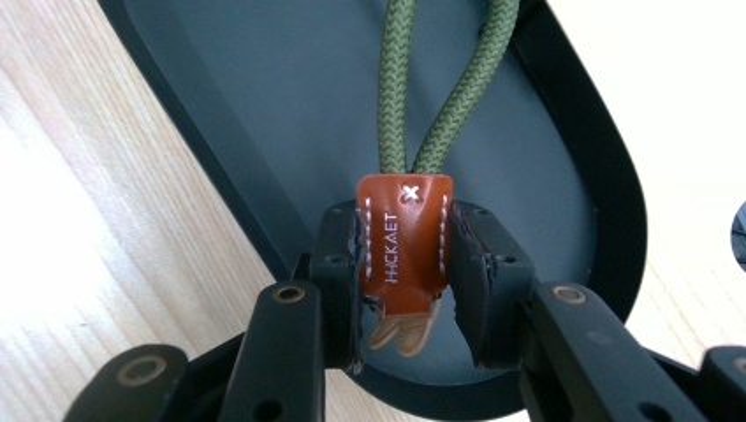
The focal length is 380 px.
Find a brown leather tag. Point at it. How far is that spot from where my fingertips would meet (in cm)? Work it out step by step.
Where the fingertips would meet: at (402, 233), depth: about 11.2 cm
Brown leather tag: at (402, 199), depth: about 9.4 cm
Ahead = object depth - fingertip depth = 9.4 - 11.2 = -1.8 cm
Right of the fingertips: about -0.2 cm
Down from the fingertips: about -0.9 cm
Straight-line distance = sqrt(ahead^2 + right^2 + down^2) = sqrt((-1.8)^2 + (-0.2)^2 + (-0.9)^2) = 2.0 cm
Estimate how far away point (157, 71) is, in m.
0.168
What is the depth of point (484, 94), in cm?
18.7
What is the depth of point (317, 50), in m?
0.177
